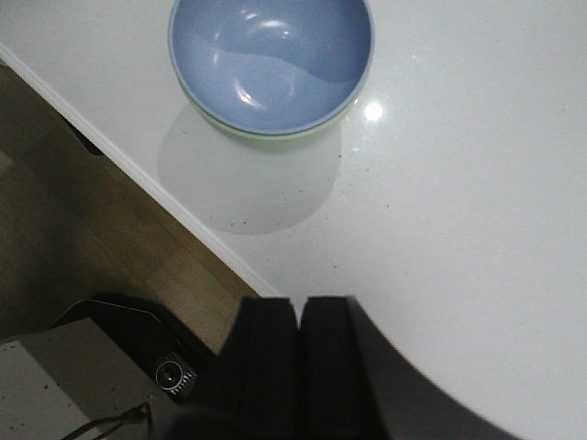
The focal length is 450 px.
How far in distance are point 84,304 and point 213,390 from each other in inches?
38.47

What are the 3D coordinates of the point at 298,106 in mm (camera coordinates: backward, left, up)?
(-342, -6, 78)

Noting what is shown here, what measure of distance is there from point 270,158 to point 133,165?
105 mm

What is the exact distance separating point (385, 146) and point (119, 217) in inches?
37.79

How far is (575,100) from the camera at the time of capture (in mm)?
366

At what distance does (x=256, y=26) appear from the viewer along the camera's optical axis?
0.347 m

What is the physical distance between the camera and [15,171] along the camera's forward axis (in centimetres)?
120.5

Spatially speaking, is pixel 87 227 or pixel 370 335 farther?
pixel 87 227

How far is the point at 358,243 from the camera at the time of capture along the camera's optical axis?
327mm

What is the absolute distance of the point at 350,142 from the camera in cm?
35.3

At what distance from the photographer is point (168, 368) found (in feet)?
2.927

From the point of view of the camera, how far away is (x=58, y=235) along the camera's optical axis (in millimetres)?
1150

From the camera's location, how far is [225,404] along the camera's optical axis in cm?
7.3

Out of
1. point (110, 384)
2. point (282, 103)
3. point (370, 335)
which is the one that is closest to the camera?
point (370, 335)

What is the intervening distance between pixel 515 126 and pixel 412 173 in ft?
0.306

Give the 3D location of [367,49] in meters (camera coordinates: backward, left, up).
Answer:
(-0.303, -0.051, 0.107)

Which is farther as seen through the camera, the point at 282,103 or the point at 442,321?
the point at 282,103

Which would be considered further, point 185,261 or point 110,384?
point 185,261

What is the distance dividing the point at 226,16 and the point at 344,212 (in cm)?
16.9

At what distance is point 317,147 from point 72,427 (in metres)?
0.523

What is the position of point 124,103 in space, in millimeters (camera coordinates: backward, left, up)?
(-363, 133, 85)

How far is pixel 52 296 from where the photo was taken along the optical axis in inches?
43.32

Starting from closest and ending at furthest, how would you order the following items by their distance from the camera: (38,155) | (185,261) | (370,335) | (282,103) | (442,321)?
(370,335)
(442,321)
(282,103)
(185,261)
(38,155)
